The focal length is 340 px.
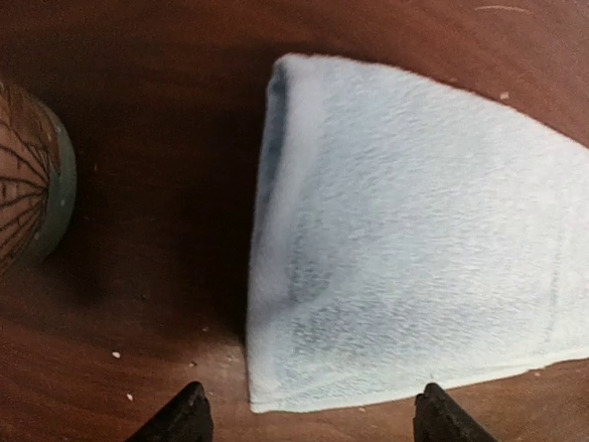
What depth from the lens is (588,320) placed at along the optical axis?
190 millimetres

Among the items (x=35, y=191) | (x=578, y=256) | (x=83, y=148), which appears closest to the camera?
(x=35, y=191)

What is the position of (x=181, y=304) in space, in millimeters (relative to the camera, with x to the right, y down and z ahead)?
(-47, 34, 132)

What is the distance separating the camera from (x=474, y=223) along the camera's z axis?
0.152 metres

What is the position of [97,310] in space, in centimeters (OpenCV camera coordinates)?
(-8.4, 3.7, 12.4)

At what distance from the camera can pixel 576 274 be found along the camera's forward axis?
7.01 inches

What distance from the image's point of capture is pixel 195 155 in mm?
128

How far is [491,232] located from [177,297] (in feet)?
0.504

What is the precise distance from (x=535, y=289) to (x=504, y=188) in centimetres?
6.9

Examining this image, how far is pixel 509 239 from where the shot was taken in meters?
0.158

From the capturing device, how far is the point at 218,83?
0.415 ft

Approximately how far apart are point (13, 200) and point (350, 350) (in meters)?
0.142

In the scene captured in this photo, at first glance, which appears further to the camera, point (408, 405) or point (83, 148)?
point (408, 405)

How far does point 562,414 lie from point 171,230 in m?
0.347

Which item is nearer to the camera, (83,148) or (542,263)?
(83,148)

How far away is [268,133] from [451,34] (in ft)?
0.367

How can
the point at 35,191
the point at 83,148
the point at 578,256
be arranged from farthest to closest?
1. the point at 578,256
2. the point at 83,148
3. the point at 35,191

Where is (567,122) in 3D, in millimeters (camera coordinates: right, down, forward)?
(182, -68, 170)

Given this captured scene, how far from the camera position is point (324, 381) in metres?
0.145

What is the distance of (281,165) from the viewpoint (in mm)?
133

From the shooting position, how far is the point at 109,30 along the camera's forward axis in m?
0.114

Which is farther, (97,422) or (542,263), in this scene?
(542,263)

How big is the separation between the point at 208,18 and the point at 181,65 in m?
0.024
